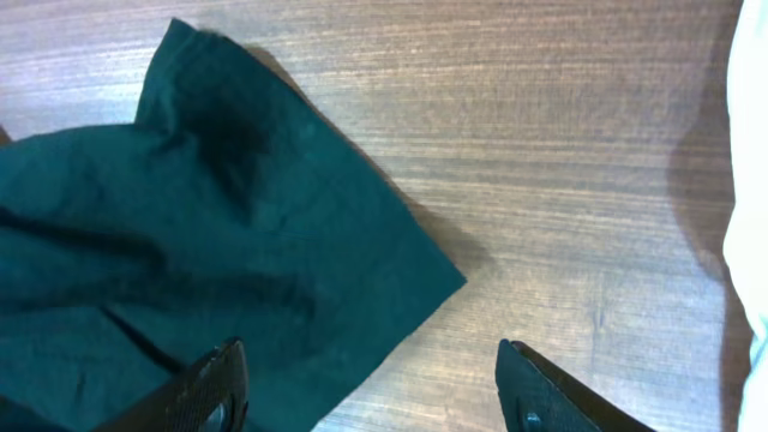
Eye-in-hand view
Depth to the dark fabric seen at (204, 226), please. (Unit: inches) approx. 10.0 inches
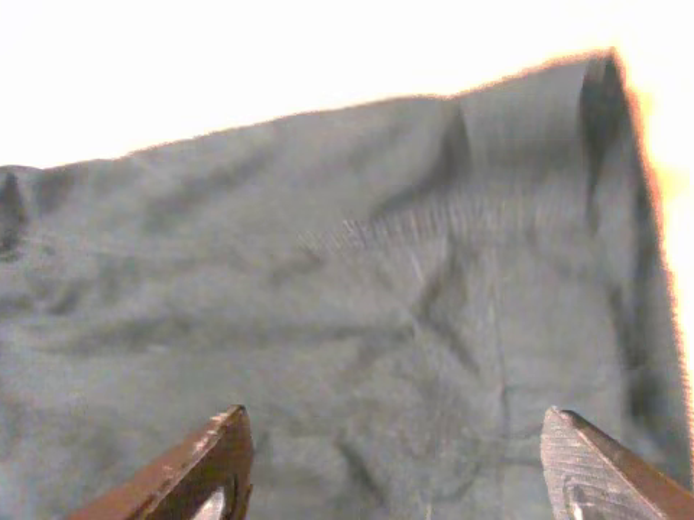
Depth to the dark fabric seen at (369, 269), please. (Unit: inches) approx. 8.7 inches
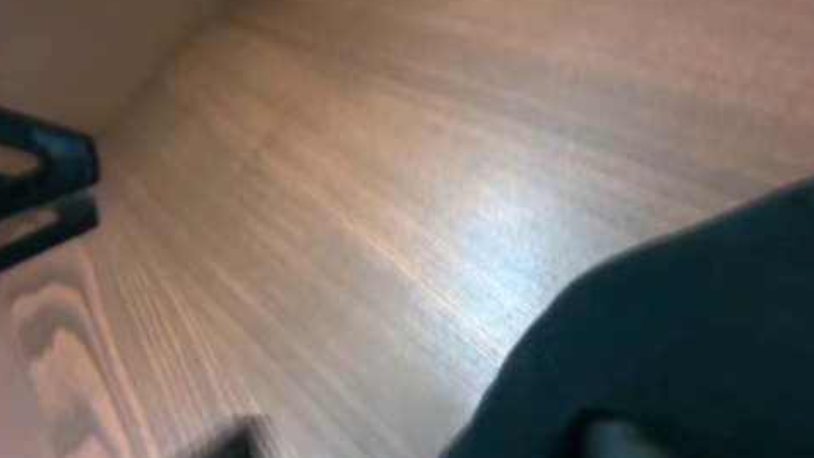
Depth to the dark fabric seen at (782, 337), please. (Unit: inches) approx. 9.7 inches
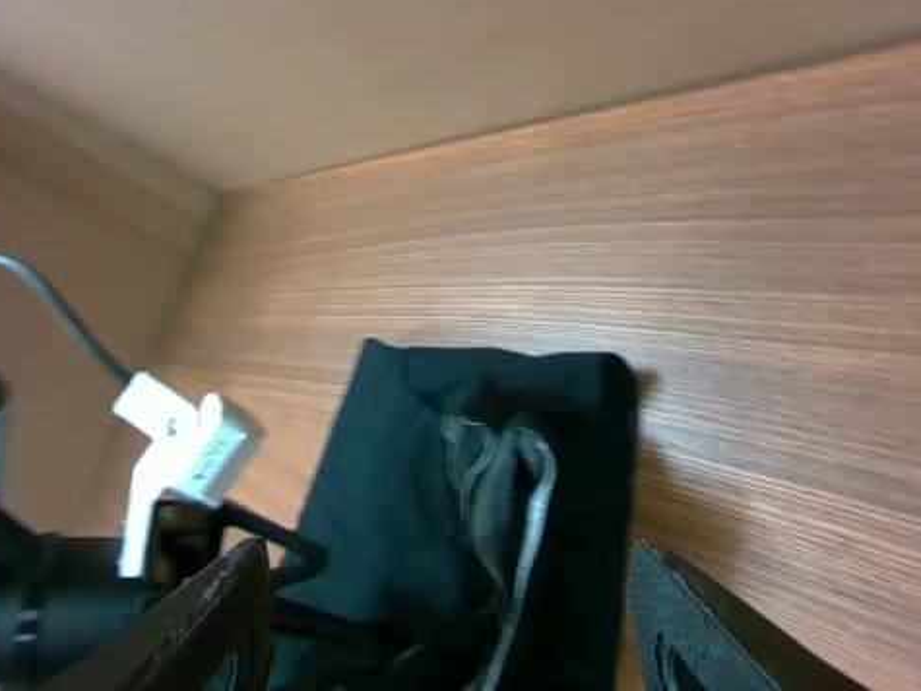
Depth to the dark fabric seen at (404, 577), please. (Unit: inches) approx. 15.1 inches
